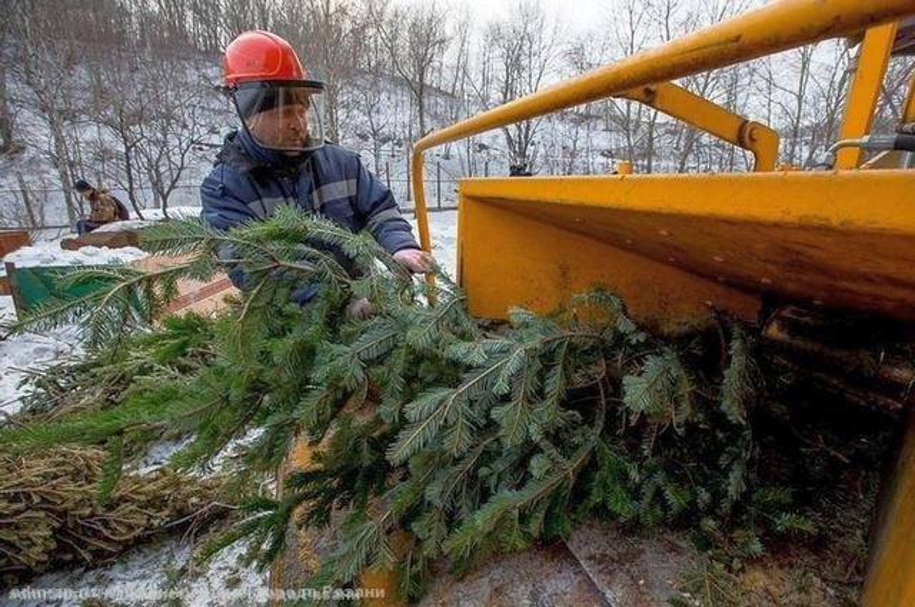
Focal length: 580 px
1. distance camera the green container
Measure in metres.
Around 3.44 metres.
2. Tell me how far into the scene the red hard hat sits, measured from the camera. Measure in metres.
That's 1.82 metres.
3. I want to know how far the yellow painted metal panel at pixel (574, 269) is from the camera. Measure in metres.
Depth: 1.42 metres.
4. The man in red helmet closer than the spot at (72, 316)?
No.
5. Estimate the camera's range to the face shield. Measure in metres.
1.71 metres.
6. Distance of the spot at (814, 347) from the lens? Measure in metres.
Looks like 1.10 metres.
